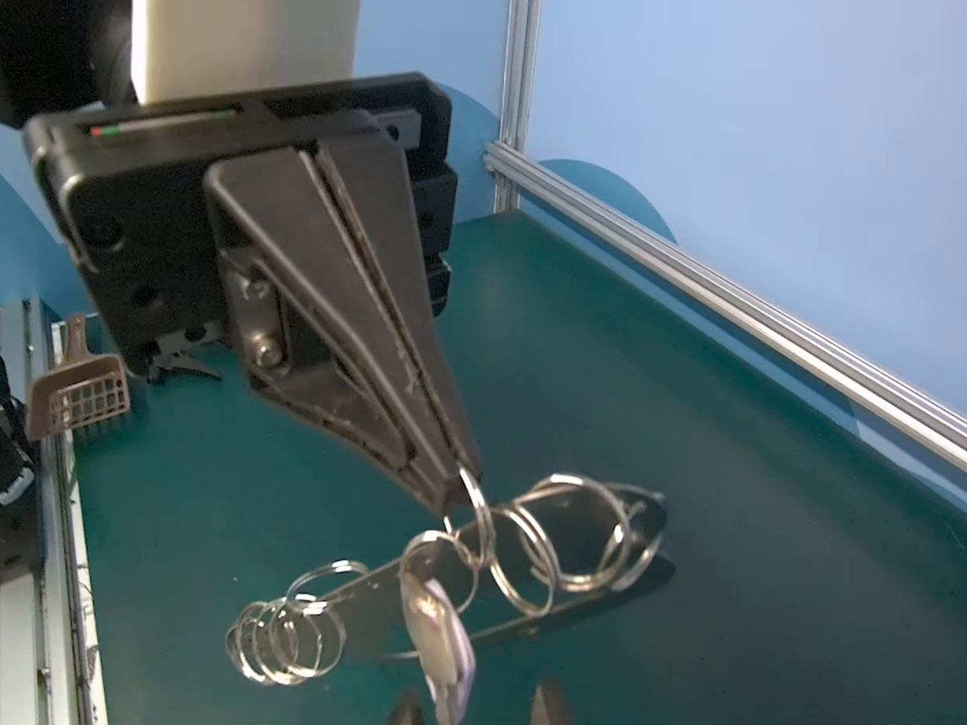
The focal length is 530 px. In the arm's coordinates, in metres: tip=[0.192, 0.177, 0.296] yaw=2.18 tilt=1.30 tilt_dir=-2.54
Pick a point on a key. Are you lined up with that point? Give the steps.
Key: pixel (430, 630)
Going straight down, the gripper lands: below the image
Error right in the image ≈ -0.006 m
Error up in the image ≈ 0.014 m
Image right, in the arm's axes = (cos(yaw), sin(yaw)) = (cos(2.18), sin(2.18)) = (-0.572, 0.820)
Image up, in the arm's axes = (-sin(yaw), cos(yaw)) = (-0.820, -0.572)
Move = error right * image right + error up * image up = -0.006 * (-0.572, 0.820) + 0.014 * (-0.820, -0.572) = (-0.008, -0.013) m
Goal = tip + move = (0.192, 0.177) + (-0.008, -0.013) = (0.184, 0.164) m
Length of the move = sqrt((-0.008)^2 + (-0.013)^2) = 0.015 m
Lined up (within 0.02 m)? 0.015 < 0.02, so yes
